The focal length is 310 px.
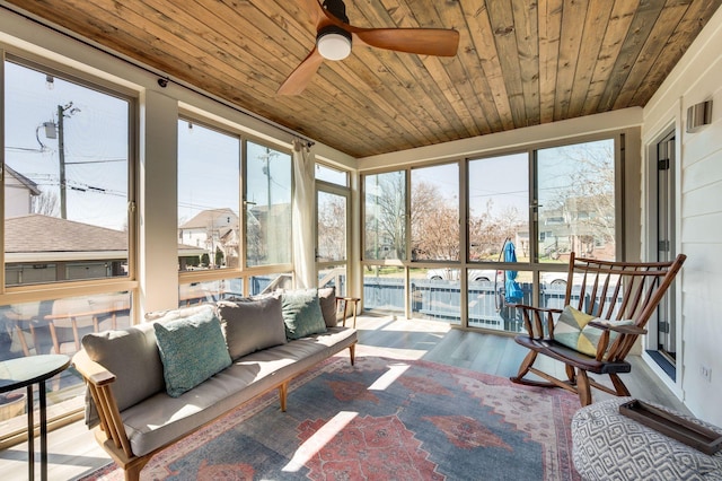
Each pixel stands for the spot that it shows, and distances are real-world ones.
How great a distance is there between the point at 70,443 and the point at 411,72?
3489 mm

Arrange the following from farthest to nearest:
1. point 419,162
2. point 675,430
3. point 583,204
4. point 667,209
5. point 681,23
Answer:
1. point 419,162
2. point 583,204
3. point 667,209
4. point 681,23
5. point 675,430

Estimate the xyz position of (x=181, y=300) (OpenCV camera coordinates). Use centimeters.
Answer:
(-160, 54, 279)

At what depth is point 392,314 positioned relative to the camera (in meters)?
5.00

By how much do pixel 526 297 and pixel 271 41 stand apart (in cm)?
385

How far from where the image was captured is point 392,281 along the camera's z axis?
195 inches

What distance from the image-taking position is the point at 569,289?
2809 millimetres

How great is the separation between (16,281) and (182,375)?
126 cm

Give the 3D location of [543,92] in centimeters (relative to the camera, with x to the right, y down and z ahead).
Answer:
(173, -140, 297)

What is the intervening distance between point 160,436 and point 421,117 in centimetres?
351

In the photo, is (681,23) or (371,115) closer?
(681,23)

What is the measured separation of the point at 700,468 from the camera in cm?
118

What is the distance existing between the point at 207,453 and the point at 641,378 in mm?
3488

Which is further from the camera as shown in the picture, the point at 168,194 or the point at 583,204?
the point at 583,204

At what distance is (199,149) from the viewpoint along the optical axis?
2.98 metres

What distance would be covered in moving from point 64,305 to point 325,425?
196cm

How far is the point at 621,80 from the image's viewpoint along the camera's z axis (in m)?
2.76

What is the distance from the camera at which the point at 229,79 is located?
8.89 ft

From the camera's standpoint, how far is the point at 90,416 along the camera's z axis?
1567 mm

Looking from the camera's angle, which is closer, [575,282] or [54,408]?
[54,408]

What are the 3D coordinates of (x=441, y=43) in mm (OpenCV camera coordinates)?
(419, -1022, 1631)

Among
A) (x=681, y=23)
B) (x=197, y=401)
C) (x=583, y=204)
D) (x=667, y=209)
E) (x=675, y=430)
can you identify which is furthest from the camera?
(x=583, y=204)

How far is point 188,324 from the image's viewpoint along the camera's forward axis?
77.0 inches
